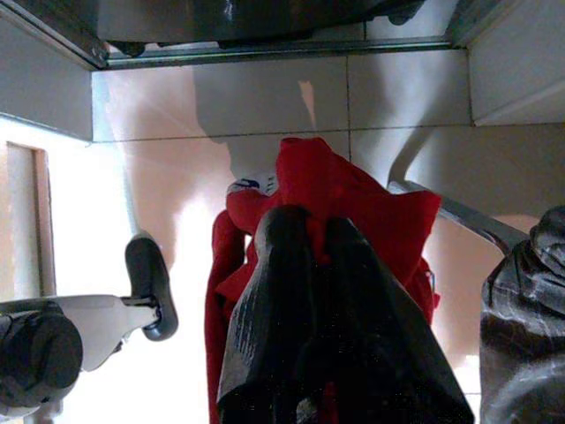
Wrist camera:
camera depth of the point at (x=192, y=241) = 649 mm
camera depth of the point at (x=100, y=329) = 430 mm
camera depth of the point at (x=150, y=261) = 637 mm
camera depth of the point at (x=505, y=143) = 620 mm
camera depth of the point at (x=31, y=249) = 651 mm
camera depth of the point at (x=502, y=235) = 298 mm
